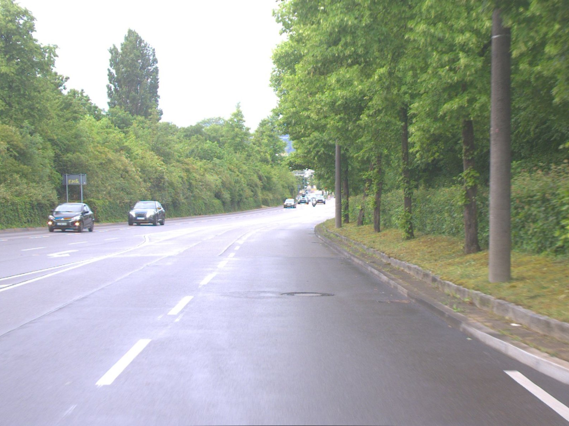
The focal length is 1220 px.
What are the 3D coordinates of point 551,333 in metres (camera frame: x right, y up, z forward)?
(2.61, -1.17, 11.90)

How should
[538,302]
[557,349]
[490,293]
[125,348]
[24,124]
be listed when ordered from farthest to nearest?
[24,124], [490,293], [538,302], [125,348], [557,349]

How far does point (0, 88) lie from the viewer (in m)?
72.9

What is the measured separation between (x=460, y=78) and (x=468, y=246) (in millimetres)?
5462

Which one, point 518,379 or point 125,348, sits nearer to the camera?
point 518,379

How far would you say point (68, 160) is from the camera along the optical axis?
78.3 m

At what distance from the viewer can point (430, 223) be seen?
34.4 meters

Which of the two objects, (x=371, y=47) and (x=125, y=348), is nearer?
(x=125, y=348)

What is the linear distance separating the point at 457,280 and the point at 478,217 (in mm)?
5567

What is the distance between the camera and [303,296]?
62.6ft

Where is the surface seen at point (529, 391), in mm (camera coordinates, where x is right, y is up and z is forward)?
(1929, -1395, 9602)

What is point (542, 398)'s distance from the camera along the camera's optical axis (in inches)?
363

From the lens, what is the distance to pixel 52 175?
6704 centimetres

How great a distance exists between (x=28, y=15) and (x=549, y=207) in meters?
58.4

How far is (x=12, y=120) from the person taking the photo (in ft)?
205

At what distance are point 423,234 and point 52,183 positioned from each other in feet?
123

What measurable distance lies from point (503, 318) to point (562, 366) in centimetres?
379

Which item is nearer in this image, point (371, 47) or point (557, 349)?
point (557, 349)

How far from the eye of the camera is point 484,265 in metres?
20.4

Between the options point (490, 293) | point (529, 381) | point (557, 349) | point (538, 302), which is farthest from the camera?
point (490, 293)

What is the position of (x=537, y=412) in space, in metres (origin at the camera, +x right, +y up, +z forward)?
(1.79, -1.41, 8.64)

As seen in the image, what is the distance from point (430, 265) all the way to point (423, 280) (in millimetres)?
1700

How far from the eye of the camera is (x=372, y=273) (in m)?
25.7
